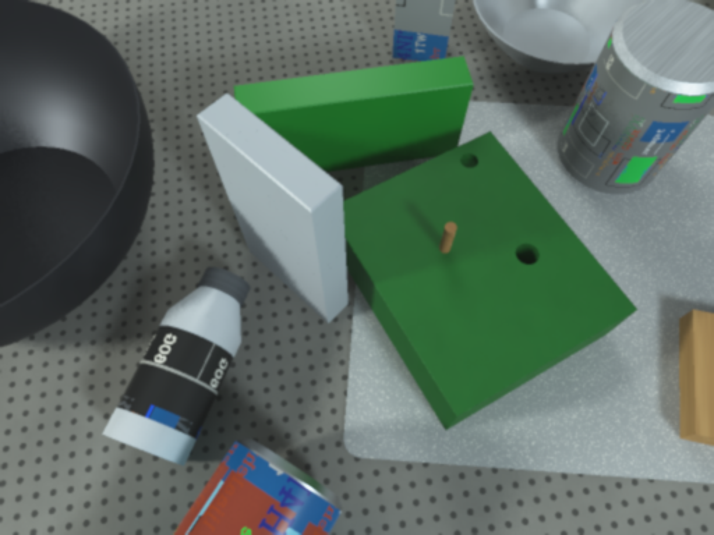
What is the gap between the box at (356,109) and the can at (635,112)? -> approximately 3 inches
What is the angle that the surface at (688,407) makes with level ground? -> approximately 89 deg
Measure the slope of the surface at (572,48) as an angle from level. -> approximately 0 deg
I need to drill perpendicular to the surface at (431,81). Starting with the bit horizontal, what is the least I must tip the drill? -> approximately 89 deg
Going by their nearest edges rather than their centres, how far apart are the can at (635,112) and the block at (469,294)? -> approximately 2 inches
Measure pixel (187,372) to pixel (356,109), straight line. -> approximately 7 inches
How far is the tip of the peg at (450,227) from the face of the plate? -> approximately 1 inch
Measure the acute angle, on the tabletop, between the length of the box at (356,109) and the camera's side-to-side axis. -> approximately 10 deg
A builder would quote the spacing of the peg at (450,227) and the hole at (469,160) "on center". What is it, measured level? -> approximately 3 inches
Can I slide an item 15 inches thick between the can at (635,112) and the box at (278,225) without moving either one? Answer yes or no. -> no
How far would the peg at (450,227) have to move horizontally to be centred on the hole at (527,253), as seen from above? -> approximately 2 inches
